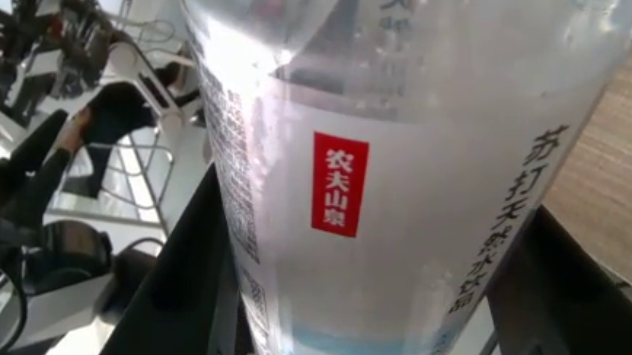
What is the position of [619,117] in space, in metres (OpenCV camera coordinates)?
(0.176, -0.035, 0.274)

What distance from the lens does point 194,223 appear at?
0.094 m

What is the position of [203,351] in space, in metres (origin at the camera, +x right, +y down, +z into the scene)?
(-0.017, 0.027, 0.072)

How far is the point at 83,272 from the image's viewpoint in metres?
0.487

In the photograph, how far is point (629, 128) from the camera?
0.881 ft

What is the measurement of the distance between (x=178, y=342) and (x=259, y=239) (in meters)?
0.020

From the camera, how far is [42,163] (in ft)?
1.589

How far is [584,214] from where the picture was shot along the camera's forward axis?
0.910 ft

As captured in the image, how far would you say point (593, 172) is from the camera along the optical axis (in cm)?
27.9

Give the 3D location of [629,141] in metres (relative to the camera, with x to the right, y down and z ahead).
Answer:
(0.177, -0.020, 0.267)

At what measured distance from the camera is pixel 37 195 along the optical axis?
44.5cm

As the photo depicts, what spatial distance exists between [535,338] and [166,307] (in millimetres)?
64

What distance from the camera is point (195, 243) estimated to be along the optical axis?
0.295 ft

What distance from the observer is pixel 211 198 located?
10.0 cm

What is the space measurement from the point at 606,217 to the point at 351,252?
0.253 metres
